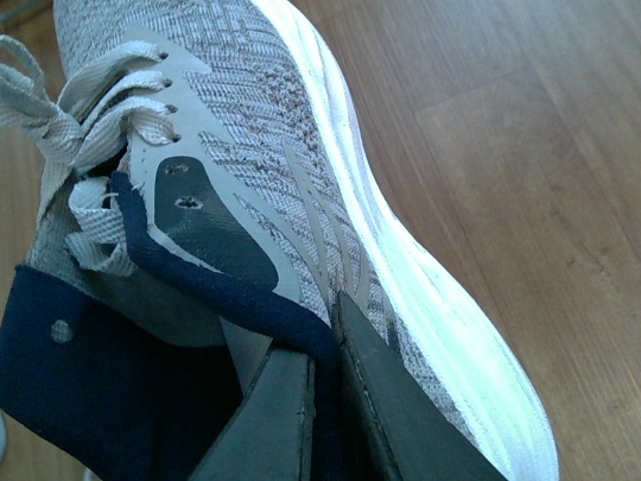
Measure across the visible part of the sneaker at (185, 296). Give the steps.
Physical size ≈ 12.5 cm
Edge pixels: (3, 406), (374, 182)
Size in pixels = √((374 − 3)² + (406 − 182)²) = 433 px
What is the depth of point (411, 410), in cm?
6.5
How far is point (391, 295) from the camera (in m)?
0.129
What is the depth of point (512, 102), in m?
0.457
